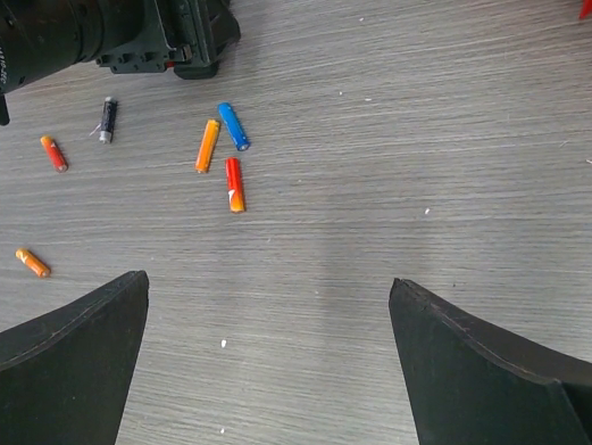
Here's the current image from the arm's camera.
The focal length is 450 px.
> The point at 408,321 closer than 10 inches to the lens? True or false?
True.
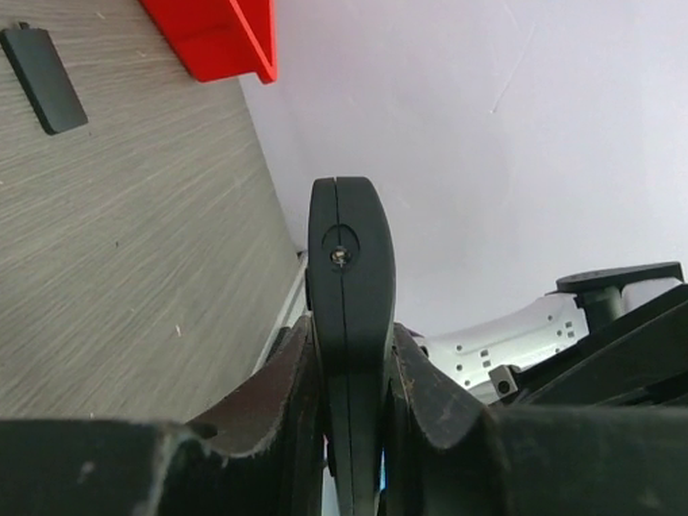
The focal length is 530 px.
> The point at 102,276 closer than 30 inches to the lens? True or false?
True.
